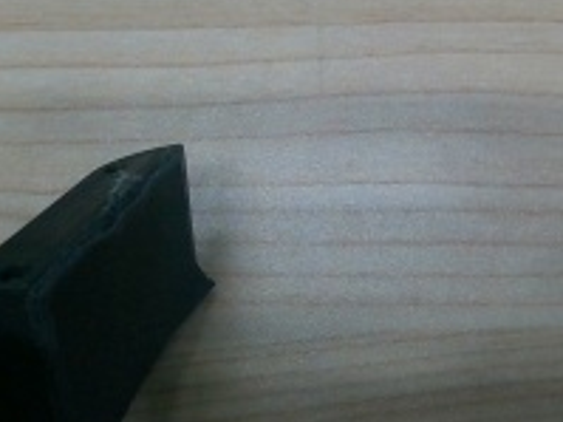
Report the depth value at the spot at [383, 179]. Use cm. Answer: 10.4 cm.
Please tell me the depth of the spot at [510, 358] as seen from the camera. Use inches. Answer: Roughly 3.6 in from the viewpoint.
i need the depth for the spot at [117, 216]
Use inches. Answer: The spot at [117, 216] sits about 3.0 in away.
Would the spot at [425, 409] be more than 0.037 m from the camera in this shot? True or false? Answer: true
